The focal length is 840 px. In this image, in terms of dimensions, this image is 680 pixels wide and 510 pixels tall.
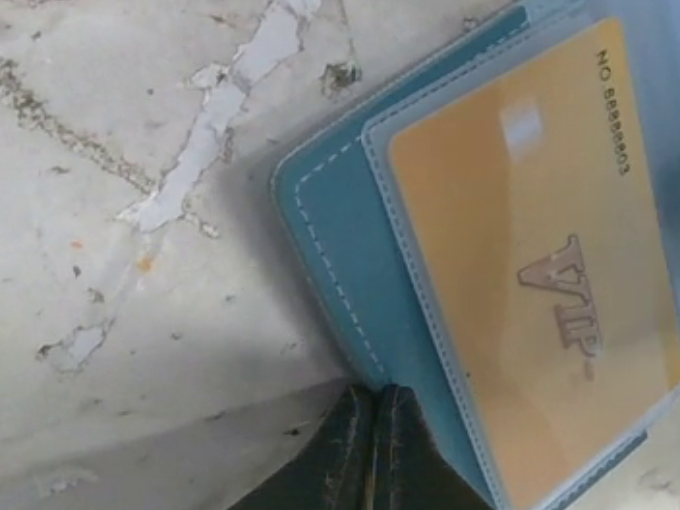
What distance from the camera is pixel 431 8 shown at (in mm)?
146

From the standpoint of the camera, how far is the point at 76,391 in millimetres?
127

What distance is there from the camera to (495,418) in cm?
15.8

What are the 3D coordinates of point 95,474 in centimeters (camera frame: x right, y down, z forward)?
(-3.7, 3.4, 13.1)

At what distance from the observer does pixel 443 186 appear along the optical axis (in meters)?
0.14

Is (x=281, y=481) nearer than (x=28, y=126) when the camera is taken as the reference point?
Yes

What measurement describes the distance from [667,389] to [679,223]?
0.04m

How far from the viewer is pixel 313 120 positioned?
0.454 ft

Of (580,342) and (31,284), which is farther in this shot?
(580,342)

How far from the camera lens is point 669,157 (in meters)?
0.17

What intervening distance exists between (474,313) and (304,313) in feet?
0.10

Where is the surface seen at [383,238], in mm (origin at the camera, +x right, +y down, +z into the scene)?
(7, -3, 138)

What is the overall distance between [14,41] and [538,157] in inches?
3.43

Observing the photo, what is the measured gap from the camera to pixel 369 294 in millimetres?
139

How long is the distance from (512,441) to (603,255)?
0.04 m

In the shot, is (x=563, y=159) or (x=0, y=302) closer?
(x=0, y=302)

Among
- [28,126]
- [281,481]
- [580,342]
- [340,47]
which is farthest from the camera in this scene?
[580,342]

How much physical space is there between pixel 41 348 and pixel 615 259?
0.354ft

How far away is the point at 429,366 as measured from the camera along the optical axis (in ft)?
0.49

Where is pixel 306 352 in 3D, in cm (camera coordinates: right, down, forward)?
(-0.6, 1.7, 14.5)

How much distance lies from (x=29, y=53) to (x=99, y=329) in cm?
4.0

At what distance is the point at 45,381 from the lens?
0.409 feet

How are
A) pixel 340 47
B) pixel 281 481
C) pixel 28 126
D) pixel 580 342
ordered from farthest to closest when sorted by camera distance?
1. pixel 580 342
2. pixel 340 47
3. pixel 28 126
4. pixel 281 481
